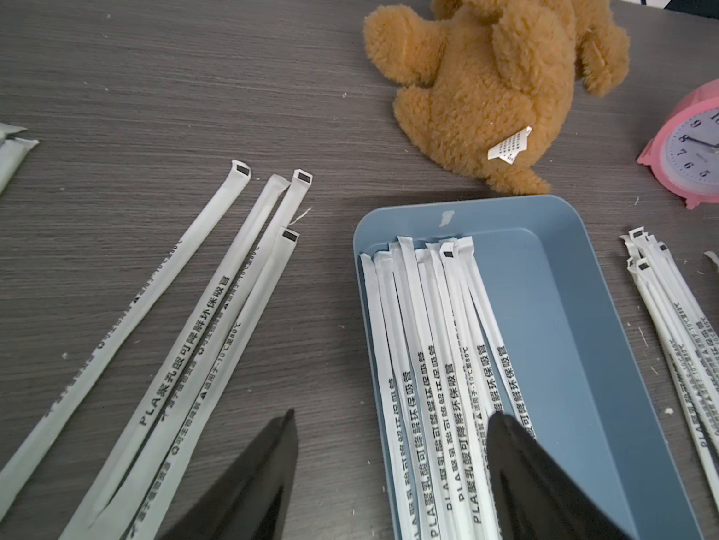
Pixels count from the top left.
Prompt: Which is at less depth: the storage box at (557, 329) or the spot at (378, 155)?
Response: The storage box at (557, 329) is the nearer one.

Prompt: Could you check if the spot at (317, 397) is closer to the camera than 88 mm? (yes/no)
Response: No

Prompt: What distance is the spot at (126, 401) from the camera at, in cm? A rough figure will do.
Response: Roughly 20 cm.

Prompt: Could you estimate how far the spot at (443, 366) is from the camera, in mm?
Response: About 217 mm.

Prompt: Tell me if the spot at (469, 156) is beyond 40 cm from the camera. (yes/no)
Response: No

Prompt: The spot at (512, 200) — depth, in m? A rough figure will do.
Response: 0.23 m or so.

